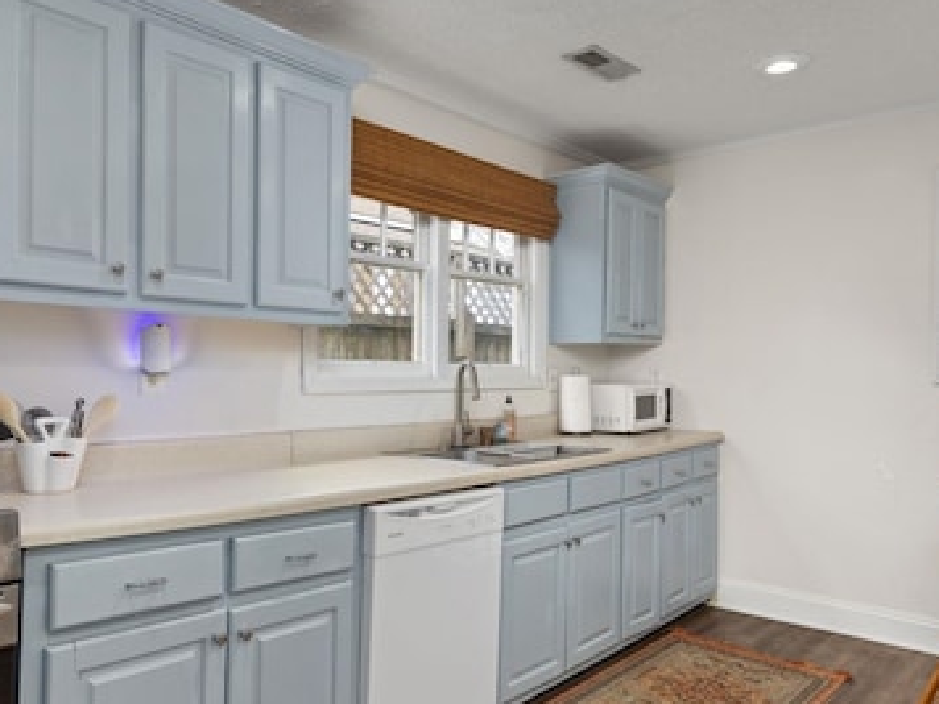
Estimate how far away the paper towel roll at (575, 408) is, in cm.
405.1
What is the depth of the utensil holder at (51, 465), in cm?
210.0
